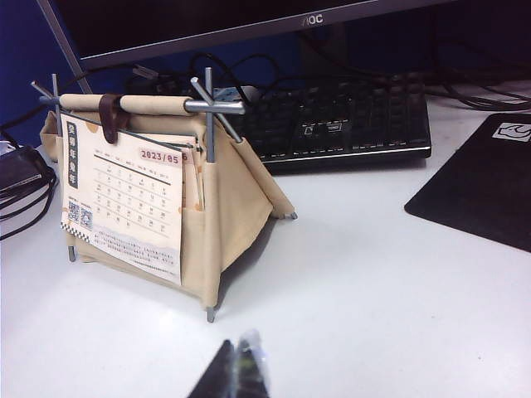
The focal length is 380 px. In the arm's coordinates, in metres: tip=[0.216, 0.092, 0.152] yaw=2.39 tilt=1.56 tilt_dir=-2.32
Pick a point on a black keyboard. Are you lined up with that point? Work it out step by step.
Black keyboard: at (340, 116)
Where the gripper would land if it went straight down: below the image
Error right in the image ≈ 0.066 m
Error up in the image ≈ 0.351 m
Image right, in the arm's axes = (cos(yaw), sin(yaw)) = (cos(2.39), sin(2.39)) = (-0.731, 0.683)
Image up, in the arm's axes = (-sin(yaw), cos(yaw)) = (-0.683, -0.731)
Move = error right × image right + error up × image up = 0.066 × (-0.731, 0.683) + 0.351 × (-0.683, -0.731) = (-0.288, -0.212) m
Target = tip + move = (0.216, 0.092) + (-0.288, -0.212) = (-0.072, -0.120) m
Length of the move = √((-0.288)² + (-0.212)²) = 0.358 m
Lined up (within 0.02 m)? 0.358 ≥ 0.02, so no
